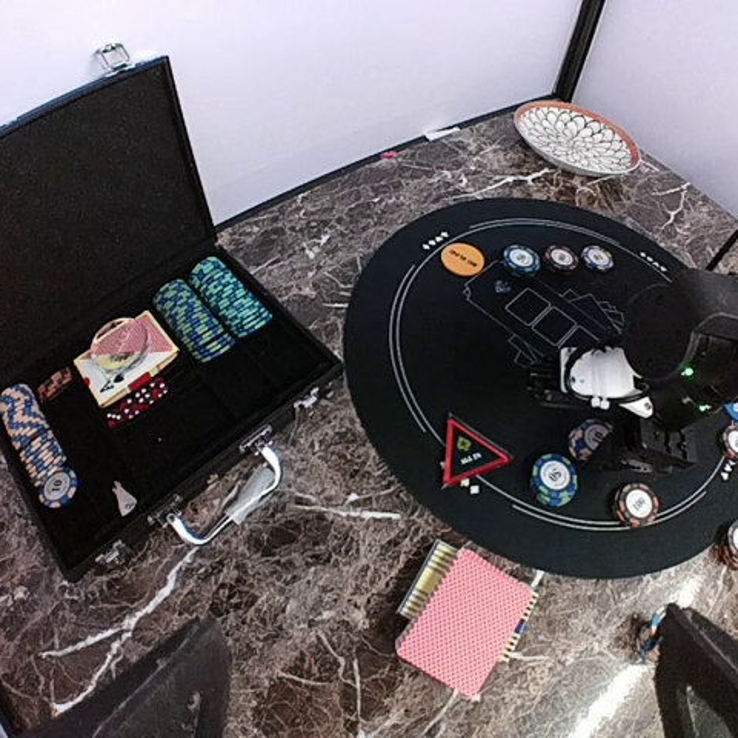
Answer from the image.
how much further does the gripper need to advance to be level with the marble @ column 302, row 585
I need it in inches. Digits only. 8.3
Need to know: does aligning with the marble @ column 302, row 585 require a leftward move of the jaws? Yep
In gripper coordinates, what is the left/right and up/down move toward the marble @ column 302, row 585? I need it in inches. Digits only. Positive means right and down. -4.0, 8.4
